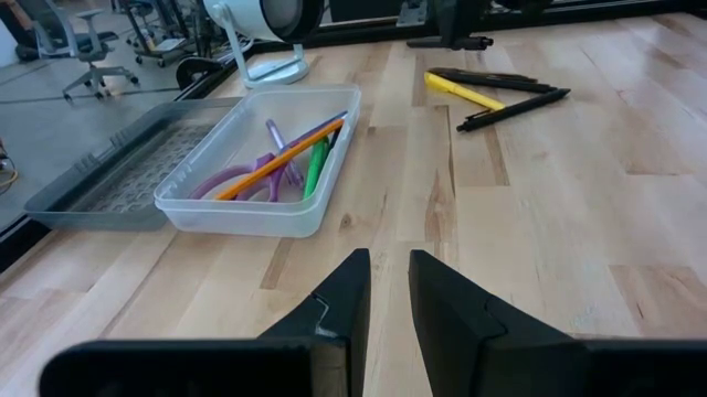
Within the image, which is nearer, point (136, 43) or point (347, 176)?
point (347, 176)

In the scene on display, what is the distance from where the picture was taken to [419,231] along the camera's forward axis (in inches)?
10.35

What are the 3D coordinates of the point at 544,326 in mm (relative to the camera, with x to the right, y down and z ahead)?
(33, 22, 62)

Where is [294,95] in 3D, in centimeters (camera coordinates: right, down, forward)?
(-7.1, -12.1, 40.8)

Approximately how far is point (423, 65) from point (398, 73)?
4.1 cm

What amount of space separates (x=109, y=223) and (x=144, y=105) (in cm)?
296.1

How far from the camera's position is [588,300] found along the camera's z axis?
202 mm

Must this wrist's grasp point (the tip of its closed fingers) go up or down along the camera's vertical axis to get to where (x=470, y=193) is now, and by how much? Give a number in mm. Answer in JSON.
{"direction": "up", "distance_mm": 26}

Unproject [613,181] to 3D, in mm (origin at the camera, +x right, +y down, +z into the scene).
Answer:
(198, -16, 274)

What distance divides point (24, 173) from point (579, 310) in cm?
294.5

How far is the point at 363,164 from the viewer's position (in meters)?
0.339

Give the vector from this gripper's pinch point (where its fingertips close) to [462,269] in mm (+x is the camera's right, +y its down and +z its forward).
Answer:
(58, 25, 121)

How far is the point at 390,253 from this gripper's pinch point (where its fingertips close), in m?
0.142

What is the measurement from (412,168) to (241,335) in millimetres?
197

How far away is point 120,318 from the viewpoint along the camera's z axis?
0.238 metres

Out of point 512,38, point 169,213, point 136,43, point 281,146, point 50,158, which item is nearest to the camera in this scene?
point 169,213

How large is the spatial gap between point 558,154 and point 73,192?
1.474 ft

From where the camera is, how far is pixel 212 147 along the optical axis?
341mm

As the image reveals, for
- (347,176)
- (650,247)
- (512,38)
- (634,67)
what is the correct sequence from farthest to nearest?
1. (512,38)
2. (634,67)
3. (347,176)
4. (650,247)

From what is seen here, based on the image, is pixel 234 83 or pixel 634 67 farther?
pixel 234 83

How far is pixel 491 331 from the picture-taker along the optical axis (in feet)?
0.198

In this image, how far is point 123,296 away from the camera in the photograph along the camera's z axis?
0.252 meters

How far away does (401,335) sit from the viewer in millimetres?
201

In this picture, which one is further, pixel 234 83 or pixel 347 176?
pixel 234 83

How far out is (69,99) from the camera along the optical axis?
124.59 inches

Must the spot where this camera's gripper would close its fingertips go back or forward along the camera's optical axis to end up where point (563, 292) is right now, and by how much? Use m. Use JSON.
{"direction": "forward", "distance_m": 0.098}

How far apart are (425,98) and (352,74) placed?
5.66 inches
